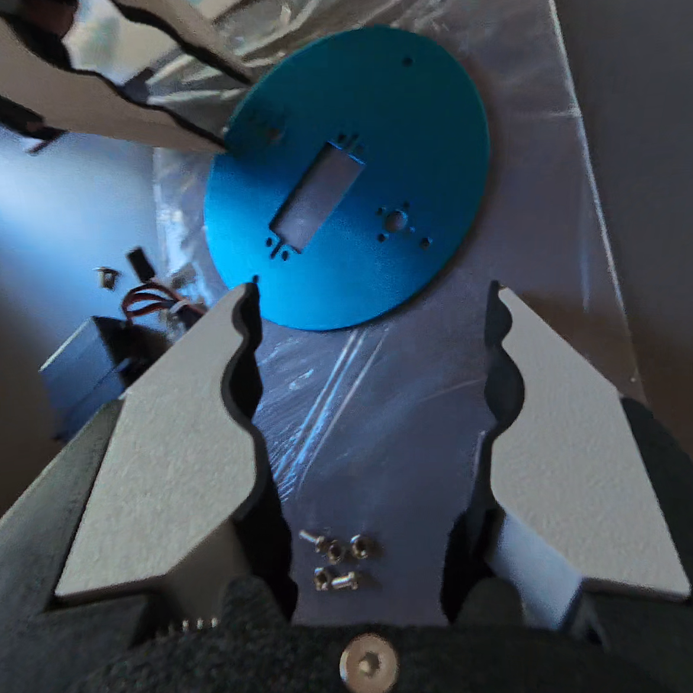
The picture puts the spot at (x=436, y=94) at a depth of 16.6 cm.
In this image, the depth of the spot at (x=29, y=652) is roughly 5.8 cm.
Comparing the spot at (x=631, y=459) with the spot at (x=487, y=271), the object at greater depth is the spot at (x=487, y=271).
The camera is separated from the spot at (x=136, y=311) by 21.4 cm.
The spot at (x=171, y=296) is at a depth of 20.8 cm.
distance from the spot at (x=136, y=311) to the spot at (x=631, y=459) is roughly 19.8 cm
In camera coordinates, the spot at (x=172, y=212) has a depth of 22.0 cm.
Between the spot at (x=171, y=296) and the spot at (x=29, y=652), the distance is 16.5 cm.
